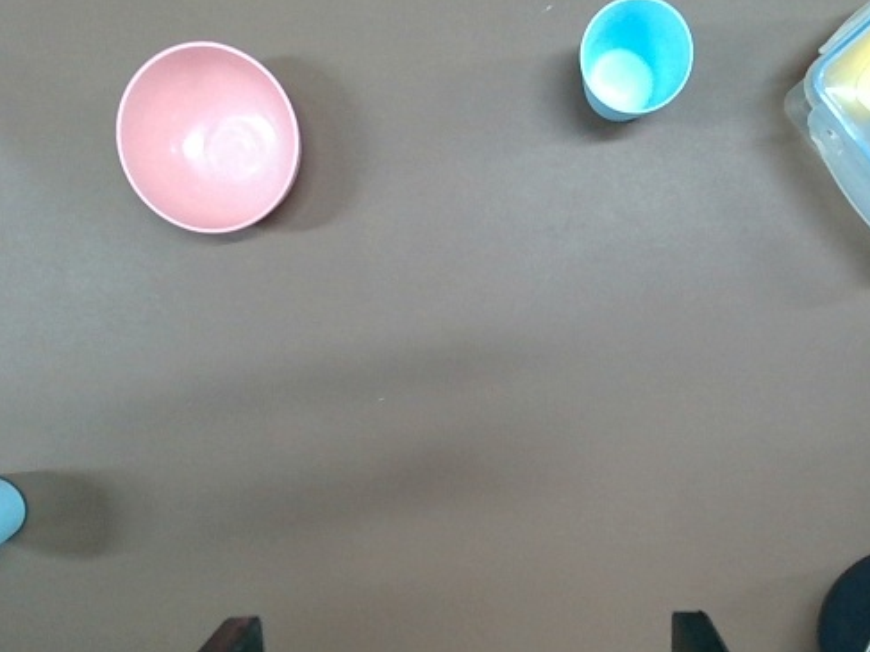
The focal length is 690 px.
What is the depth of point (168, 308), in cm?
57.5
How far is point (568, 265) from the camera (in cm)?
56.5
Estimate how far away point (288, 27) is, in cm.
53.8
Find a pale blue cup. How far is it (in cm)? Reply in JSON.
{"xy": [638, 50], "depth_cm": 52.7}
